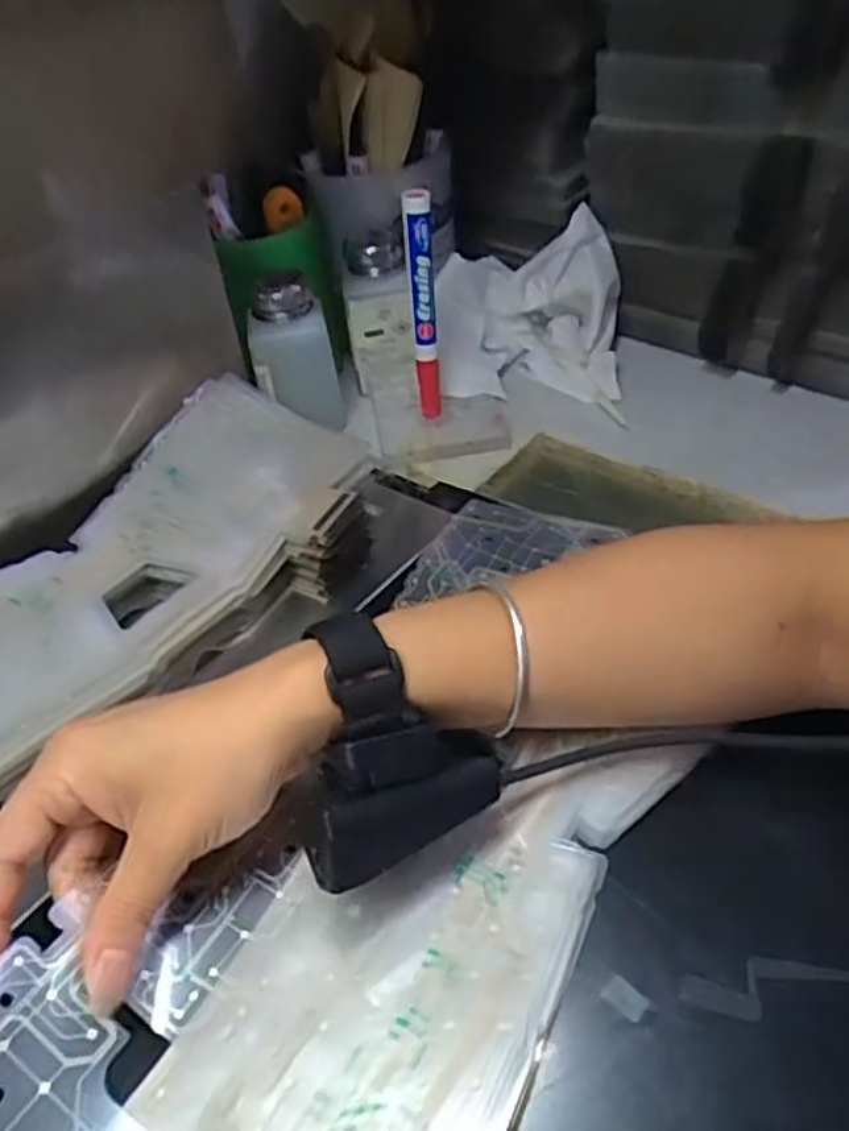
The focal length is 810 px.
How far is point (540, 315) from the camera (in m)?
0.53
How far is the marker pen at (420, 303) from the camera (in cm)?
50.7
